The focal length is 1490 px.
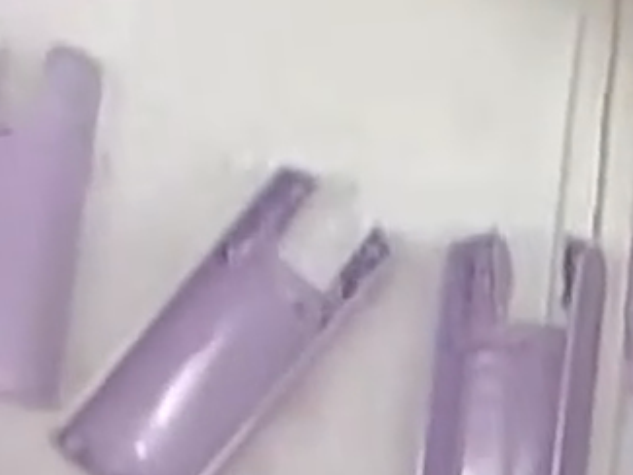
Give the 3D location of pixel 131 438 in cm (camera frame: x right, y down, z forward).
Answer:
(-5.4, 5.9, 43.3)

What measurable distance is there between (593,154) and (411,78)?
6.0cm

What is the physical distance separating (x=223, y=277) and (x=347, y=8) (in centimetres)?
9.3

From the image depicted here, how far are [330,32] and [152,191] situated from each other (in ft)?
0.241

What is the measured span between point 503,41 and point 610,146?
0.046m

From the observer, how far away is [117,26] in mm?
463

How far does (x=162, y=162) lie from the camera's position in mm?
459

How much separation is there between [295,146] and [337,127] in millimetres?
15

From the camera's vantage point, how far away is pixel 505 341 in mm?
446

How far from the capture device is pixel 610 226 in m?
0.447

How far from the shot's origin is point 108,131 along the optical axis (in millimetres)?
461

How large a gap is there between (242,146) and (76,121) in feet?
0.167

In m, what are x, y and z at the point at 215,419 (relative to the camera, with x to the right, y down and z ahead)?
(-0.030, 0.054, 0.440)

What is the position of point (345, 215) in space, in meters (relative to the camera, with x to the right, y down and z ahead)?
(0.009, -0.007, 0.459)

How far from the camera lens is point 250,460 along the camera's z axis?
0.450 metres

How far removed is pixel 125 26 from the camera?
1.518 feet

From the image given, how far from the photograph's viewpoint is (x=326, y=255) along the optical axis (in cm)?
45.8

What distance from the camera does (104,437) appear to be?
1.412 feet
